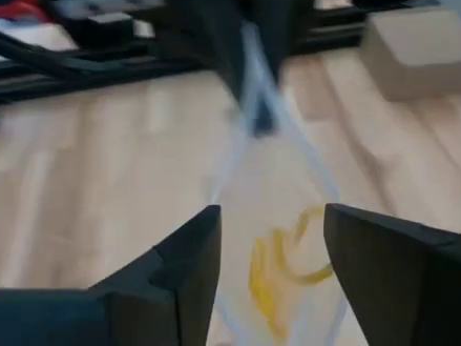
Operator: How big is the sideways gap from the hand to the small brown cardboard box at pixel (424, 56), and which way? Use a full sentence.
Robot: In the left-right direction, the small brown cardboard box at pixel (424, 56) is displaced from the claw by 19cm to the right.
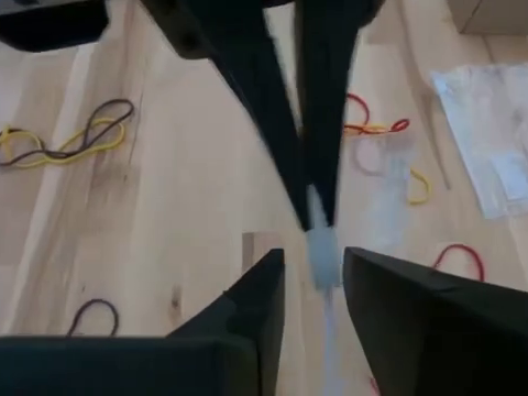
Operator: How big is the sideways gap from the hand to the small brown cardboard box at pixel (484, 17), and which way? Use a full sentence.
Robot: In the left-right direction, the small brown cardboard box at pixel (484, 17) is displaced from the claw by 20cm to the right.
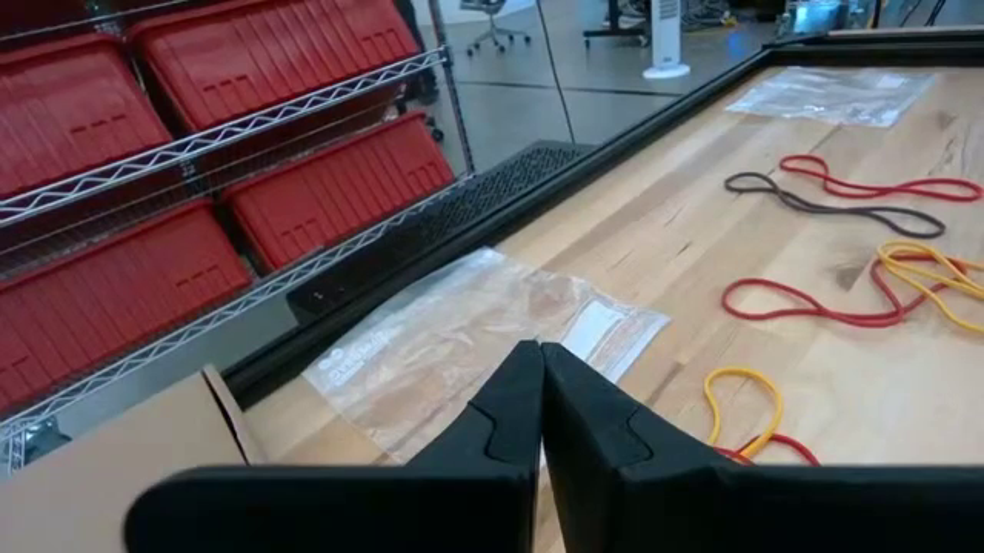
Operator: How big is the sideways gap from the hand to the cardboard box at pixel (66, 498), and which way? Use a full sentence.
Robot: In the left-right direction, the cardboard box at pixel (66, 498) is displaced from the claw by 18cm to the left.
